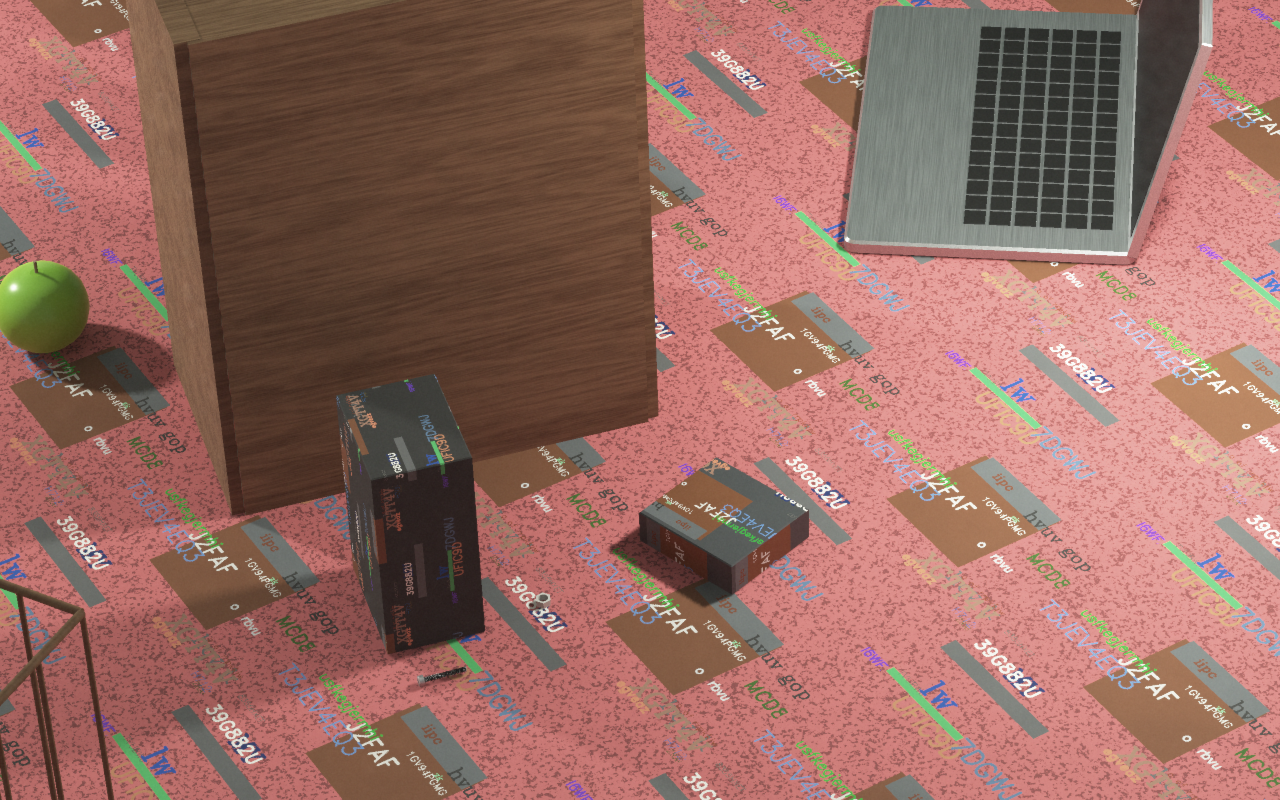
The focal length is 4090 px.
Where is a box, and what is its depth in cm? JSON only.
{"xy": [724, 525], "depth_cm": 278.6}
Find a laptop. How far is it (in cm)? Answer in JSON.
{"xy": [1021, 129], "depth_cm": 315.8}
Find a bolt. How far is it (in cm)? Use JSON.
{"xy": [437, 676], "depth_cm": 270.9}
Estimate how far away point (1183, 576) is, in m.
2.77
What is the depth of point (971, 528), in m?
2.82
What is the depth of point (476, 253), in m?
2.77
